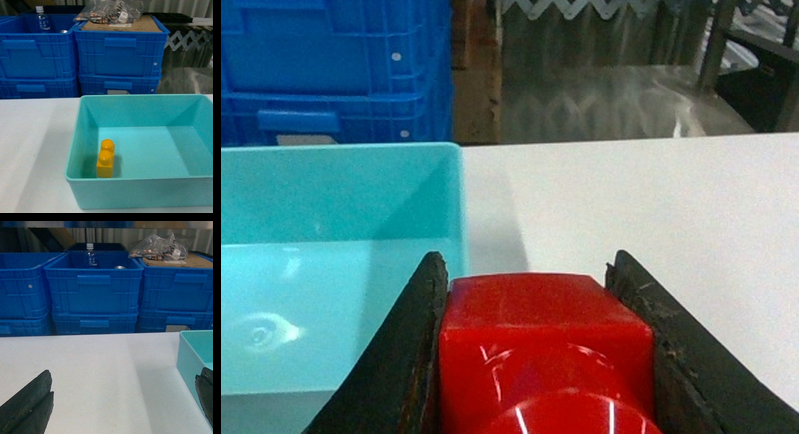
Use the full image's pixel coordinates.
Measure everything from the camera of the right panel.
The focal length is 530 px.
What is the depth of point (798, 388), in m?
0.376
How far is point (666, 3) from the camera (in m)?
1.564
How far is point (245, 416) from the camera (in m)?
0.253
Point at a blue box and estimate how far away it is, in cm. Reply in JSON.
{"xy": [260, 226], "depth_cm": 47.9}
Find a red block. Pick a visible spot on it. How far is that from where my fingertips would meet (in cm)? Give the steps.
Where the fingertips would meet: at (522, 281), depth ≈ 10.1 cm
Red block: at (544, 358), depth ≈ 7.5 cm
Ahead = object depth − fingertip depth = 7.5 − 10.1 = -2.6 cm
Right of the fingertips ≈ 0.1 cm
Down from the fingertips ≈ 0.5 cm
Total distance = √(ahead² + right² + down²) = √((-2.6)² + 0.1² + 0.5²) = 2.6 cm
